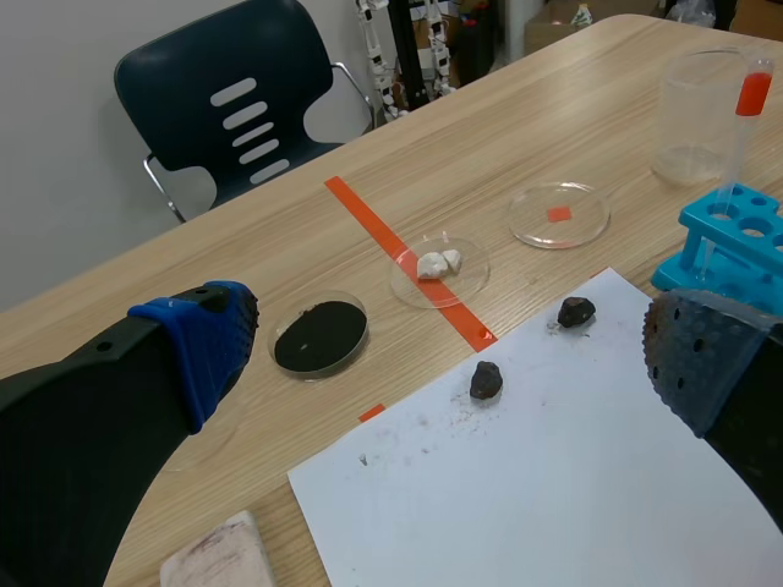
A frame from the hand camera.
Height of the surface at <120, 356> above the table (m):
0.25
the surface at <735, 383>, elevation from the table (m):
0.22
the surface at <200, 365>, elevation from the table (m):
0.23
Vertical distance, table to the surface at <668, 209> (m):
0.00
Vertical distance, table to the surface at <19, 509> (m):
0.25
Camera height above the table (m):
0.30
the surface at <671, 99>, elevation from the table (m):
0.07
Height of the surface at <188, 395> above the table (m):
0.23
